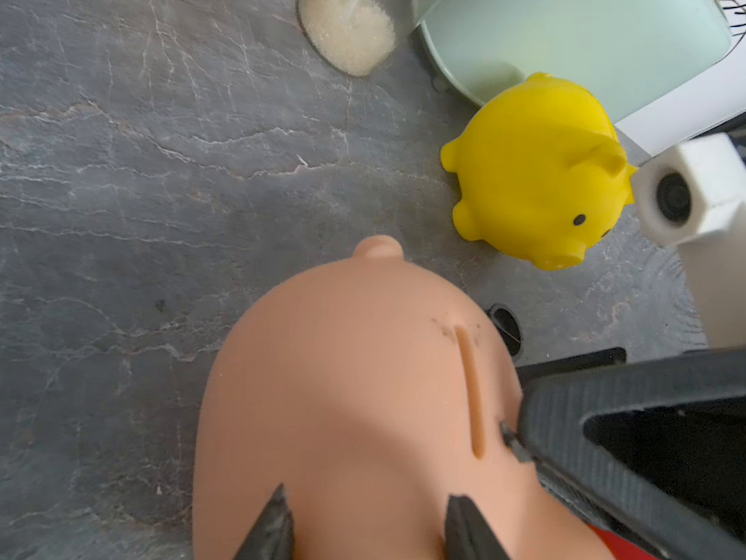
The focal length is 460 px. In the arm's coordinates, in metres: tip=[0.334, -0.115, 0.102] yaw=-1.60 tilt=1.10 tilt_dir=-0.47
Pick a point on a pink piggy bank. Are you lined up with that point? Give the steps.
Pink piggy bank: pixel (353, 404)
Spot straight below the gripper: (367, 511)
Error right in the picture ≈ 0.000 m
Error up in the picture ≈ 0.021 m
Picture right, in the arm's axes = (cos(yaw), sin(yaw)) = (cos(-1.60), sin(-1.60)) = (-0.029, -1.000)
Picture up, in the arm's axes = (-sin(yaw), cos(yaw)) = (1.000, -0.029)
Move = error right × picture right + error up × picture up = 0.000 × (-0.029, -1.000) + 0.021 × (1.000, -0.029) = (0.021, -0.001) m
New position = tip + move = (0.334, -0.115) + (0.021, -0.001) = (0.355, -0.116) m
Length of the move = √(0.021² + (-0.001)²) = 0.021 m
Lined up (within 0.02 m)? 0.021 ≥ 0.02, so no
